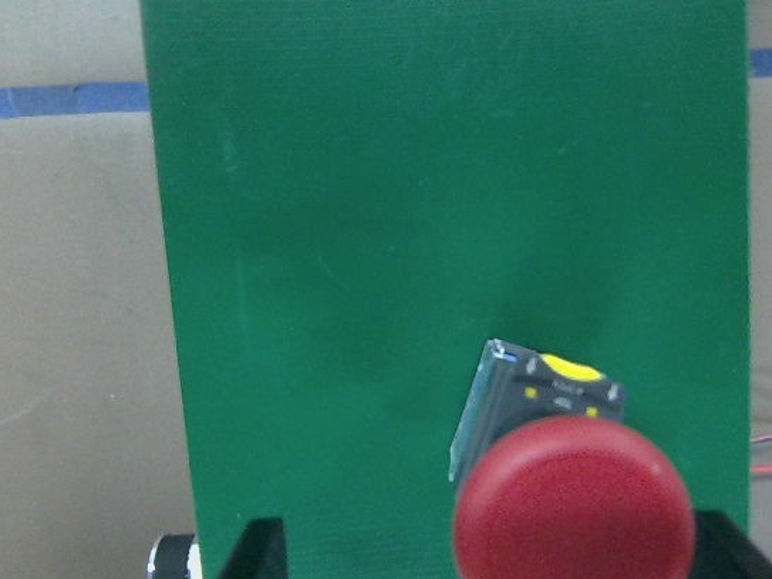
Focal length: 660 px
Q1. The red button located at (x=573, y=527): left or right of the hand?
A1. right

